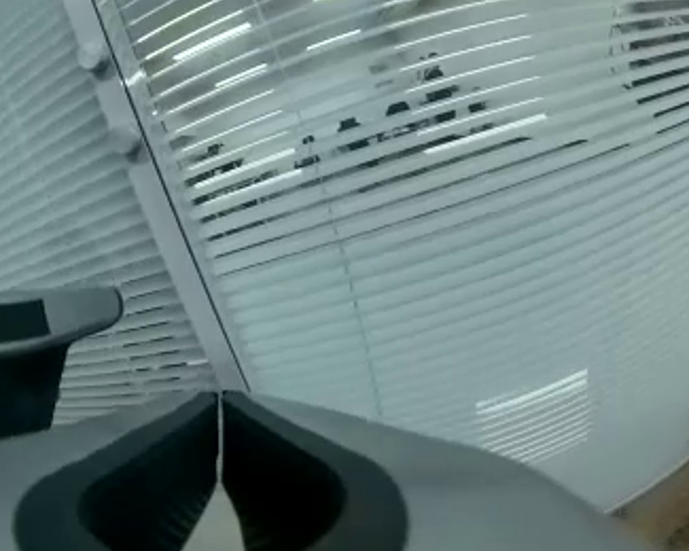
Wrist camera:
(1) Camera distance of point 509,255 (cm)? Leave out the unit.
Solution: 36.9
(2) camera to point 219,183 distance pls
[cm] Leave out the unit.
Solution: 30.2
(3) Straight-line distance, point 306,60 to point 81,217 (cm)? Leave out the unit.
Solution: 31.6
